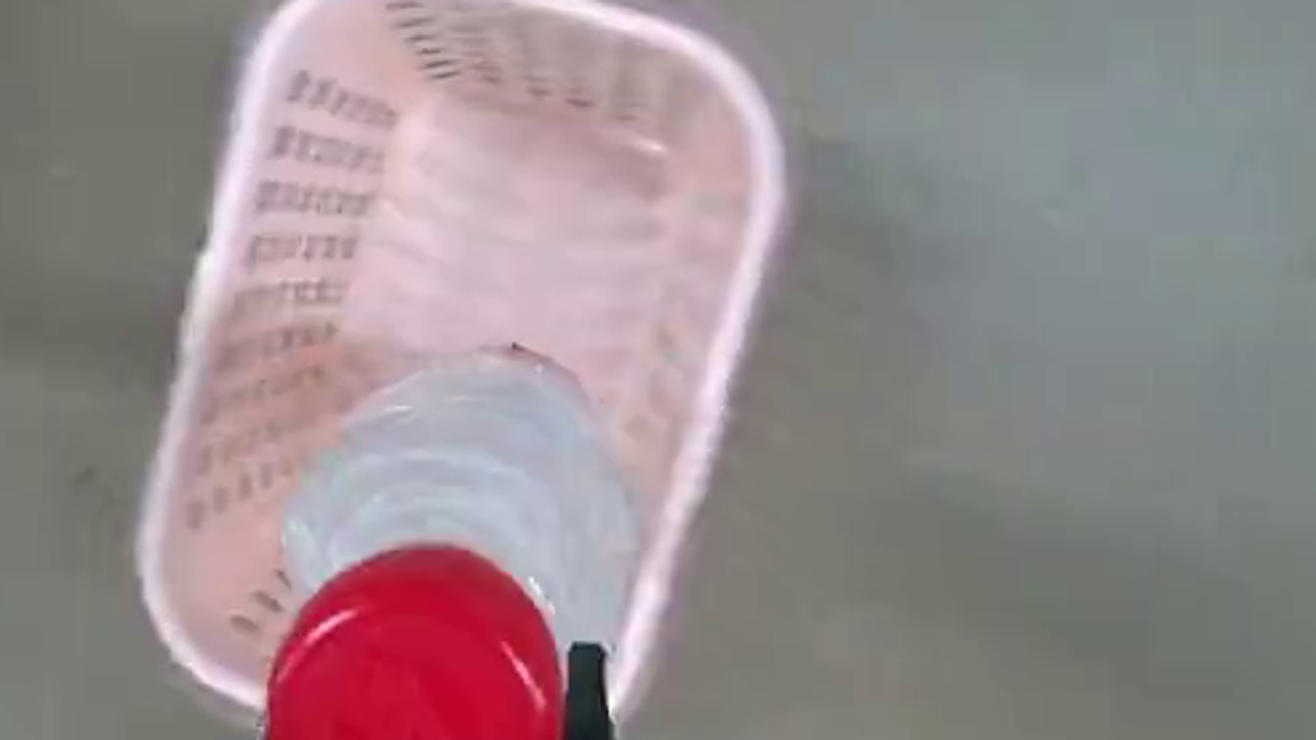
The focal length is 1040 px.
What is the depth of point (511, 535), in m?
0.14
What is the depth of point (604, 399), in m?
0.53
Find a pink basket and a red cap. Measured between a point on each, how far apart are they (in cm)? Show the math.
Pink basket: pixel (492, 148), depth ~ 52.6 cm
Red cap: pixel (415, 679), depth ~ 10.6 cm
Offset across the image ~ 12.6 cm
Depth offset = 52.6 - 10.6 = 42.0 cm
Distance = sqrt(offset across the image**2 + depth offset**2) = sqrt(12.6**2 + 42.0**2) = 43.8 cm
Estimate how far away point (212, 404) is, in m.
0.41
